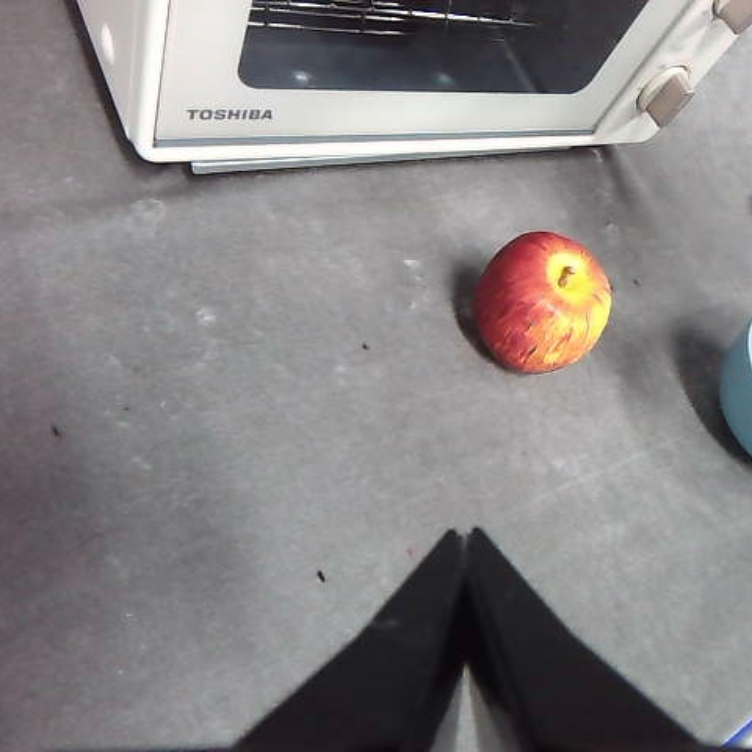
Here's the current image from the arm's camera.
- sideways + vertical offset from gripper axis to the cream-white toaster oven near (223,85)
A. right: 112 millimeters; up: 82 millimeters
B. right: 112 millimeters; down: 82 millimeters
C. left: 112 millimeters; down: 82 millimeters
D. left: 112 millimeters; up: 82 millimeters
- D. left: 112 millimeters; up: 82 millimeters
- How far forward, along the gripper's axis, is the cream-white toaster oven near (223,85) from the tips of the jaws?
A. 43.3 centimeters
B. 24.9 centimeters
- B. 24.9 centimeters
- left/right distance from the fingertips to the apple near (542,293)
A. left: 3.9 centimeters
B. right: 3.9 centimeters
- B. right: 3.9 centimeters
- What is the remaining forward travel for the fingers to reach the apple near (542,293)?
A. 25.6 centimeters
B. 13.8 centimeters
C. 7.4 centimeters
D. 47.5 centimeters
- A. 25.6 centimeters
